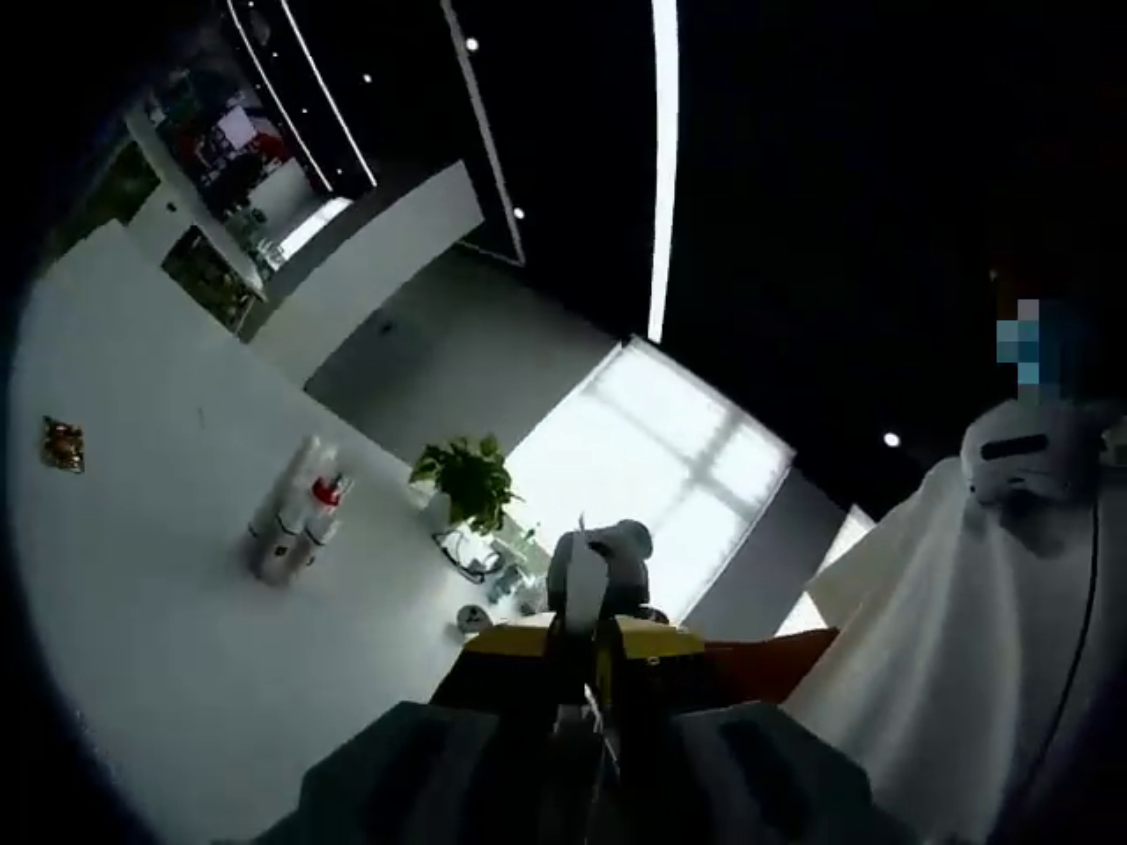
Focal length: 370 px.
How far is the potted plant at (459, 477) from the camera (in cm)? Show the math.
Real span ≈ 32.4 cm
Endpoints: (448, 445), (481, 534)
Span in the image = √((481 − 448)² + (534 − 445)²) = 95 px
Distance = focal length × real span ÷ span in the image = 370 × 32.4 ÷ 95 = 126.2 cm
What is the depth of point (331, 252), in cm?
193.7
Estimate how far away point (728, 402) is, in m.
2.873
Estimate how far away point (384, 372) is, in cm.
297.9
